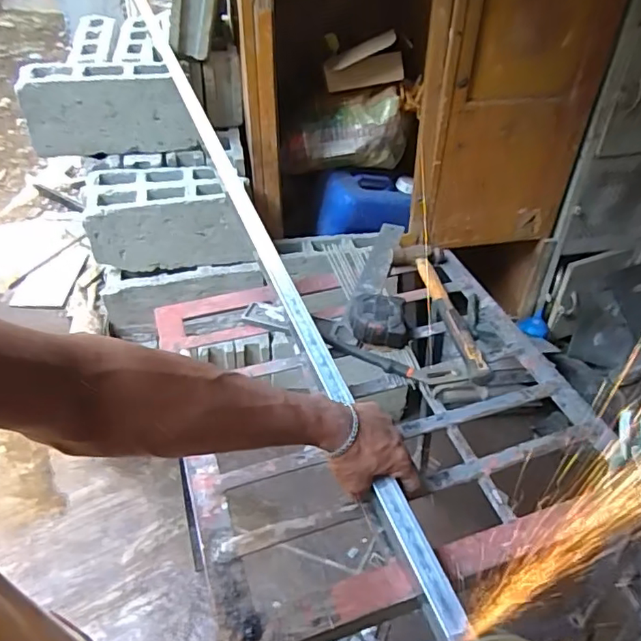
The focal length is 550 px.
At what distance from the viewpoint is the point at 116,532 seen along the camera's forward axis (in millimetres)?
1503

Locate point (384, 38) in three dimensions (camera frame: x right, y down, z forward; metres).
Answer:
(0.168, -0.737, 1.430)

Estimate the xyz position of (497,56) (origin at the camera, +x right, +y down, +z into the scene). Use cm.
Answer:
(45.2, -67.4, 139.7)

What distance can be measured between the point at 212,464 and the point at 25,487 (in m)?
1.256

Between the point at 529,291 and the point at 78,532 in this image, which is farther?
the point at 529,291

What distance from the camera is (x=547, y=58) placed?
1.438m

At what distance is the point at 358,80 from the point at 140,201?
0.668 meters

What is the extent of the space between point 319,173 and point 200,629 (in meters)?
1.281

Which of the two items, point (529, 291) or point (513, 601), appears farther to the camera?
point (529, 291)

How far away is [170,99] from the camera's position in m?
1.331

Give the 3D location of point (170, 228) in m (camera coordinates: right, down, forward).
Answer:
(-0.364, -0.223, 1.324)

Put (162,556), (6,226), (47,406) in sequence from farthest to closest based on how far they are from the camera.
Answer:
1. (6,226)
2. (162,556)
3. (47,406)

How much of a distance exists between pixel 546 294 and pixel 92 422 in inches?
69.59

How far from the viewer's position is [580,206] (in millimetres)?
1688

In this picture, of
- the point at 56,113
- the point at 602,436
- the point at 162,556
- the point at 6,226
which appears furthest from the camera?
the point at 6,226

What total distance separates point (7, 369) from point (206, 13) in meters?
1.179

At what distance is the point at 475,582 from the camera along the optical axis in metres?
0.574

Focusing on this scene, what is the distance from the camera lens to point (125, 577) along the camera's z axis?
4.667 feet

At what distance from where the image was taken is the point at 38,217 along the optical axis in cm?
258.8

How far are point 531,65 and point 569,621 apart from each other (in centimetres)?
129.0

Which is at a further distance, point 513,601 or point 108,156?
point 108,156

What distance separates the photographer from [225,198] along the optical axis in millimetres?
1285

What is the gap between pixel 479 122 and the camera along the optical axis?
1501mm
